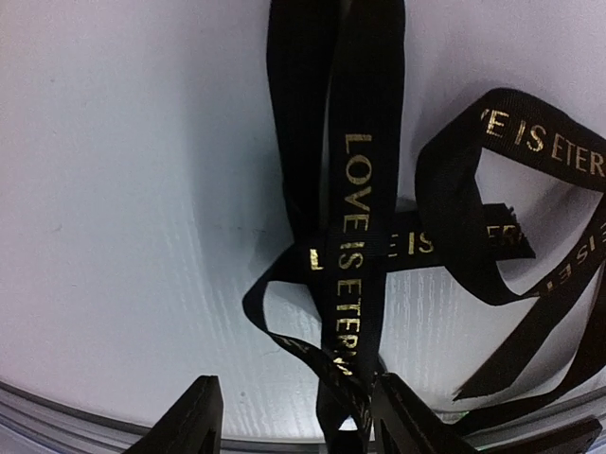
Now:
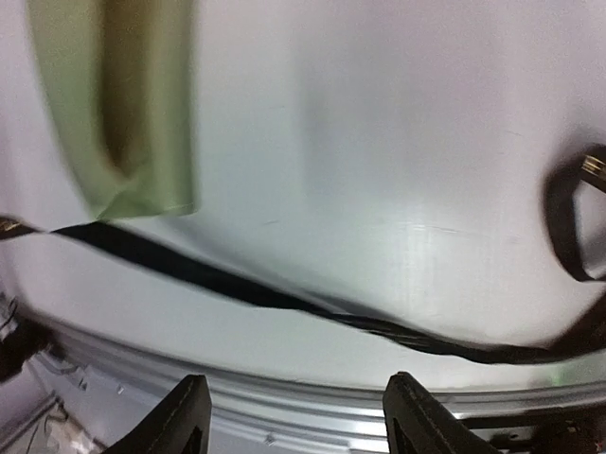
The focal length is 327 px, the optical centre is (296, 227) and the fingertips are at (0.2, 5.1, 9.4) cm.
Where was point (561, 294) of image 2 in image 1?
[467, 333]
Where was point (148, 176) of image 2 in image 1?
out of view
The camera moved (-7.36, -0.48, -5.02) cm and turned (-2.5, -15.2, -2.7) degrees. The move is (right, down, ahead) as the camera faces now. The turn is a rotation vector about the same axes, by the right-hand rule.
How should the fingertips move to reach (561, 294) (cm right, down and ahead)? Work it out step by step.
In image 1: (467, 333)
Lens distortion: too large to triangulate
Estimated depth: about 16.1 cm
Right of the camera: about 17.3 cm
Down from the camera: about 4.4 cm
From the fingertips = (right, down, depth) - fingertips = (17.3, 4.4, 16.1) - (0.2, 5.1, 9.4) = (17.1, -0.7, 6.7) cm
Between the fingers? no
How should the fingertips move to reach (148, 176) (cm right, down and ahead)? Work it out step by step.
In image 1: out of view, so can't triangulate
Estimated depth: about 23.8 cm
Right of the camera: about -11.7 cm
Down from the camera: about -4.1 cm
From the fingertips = (right, down, depth) - fingertips = (-11.7, -4.1, 23.8) - (0.2, 5.1, 9.4) = (-11.9, -9.2, 14.4) cm
Between the fingers? no
